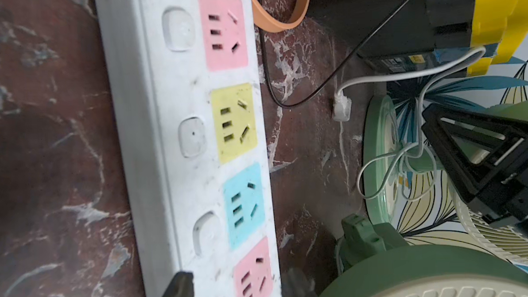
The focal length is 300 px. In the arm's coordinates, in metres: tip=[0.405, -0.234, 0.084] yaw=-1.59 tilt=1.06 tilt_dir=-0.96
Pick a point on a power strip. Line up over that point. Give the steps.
Power strip: pixel (180, 107)
Where the gripper would land: (117, 242)
Error right in the picture ≈ 0.006 m
Error up in the picture ≈ 0.054 m
Picture right, in the arm's axes = (cos(yaw), sin(yaw)) = (cos(-1.59), sin(-1.59)) = (-0.019, -1.000)
Picture up, in the arm's axes = (-sin(yaw), cos(yaw)) = (1.000, -0.019)
Move = error right × picture right + error up × picture up = 0.006 × (-0.019, -1.000) + 0.054 × (1.000, -0.019) = (0.054, -0.007) m
Target = tip + move = (0.405, -0.234) + (0.054, -0.007) = (0.459, -0.241) m
Length of the move = √(0.054² + (-0.007)²) = 0.054 m
Lined up to begin with (within 0.02 m)? 0.054 ≥ 0.02, so no
